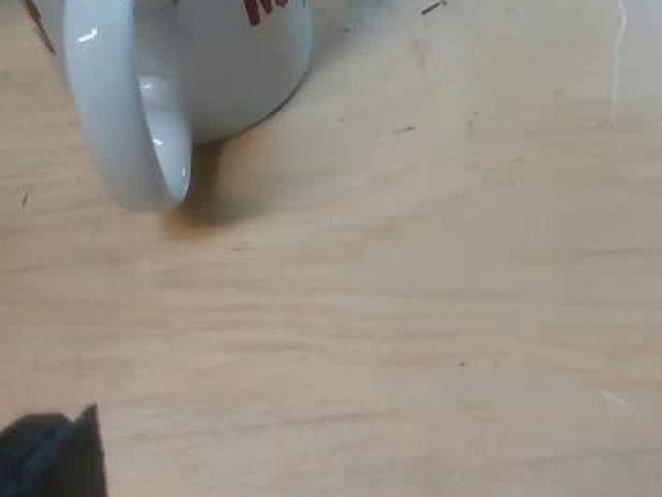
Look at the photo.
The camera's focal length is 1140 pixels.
Depth estimate for the point at 109,279, please. Tell me briefly.
=> About 0.330m.
How far does the camera sit from the point at 148,430? Tell me briefly.
=> About 0.303m from the camera.
Camera distance of the point at 101,157? Tell me briefly.
=> The point at 101,157 sits about 0.288m away.
How far away does the point at 238,79 sit from the point where this was shot? Tell me briefly.
=> Approximately 0.332m.
